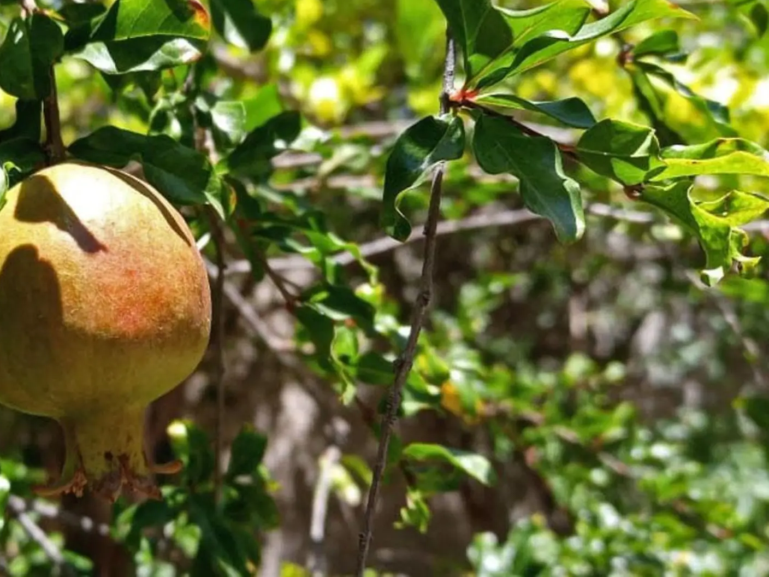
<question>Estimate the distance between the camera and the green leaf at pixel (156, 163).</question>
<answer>about 440 millimeters</answer>
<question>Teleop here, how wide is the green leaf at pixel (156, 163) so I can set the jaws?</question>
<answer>about 15 millimeters</answer>
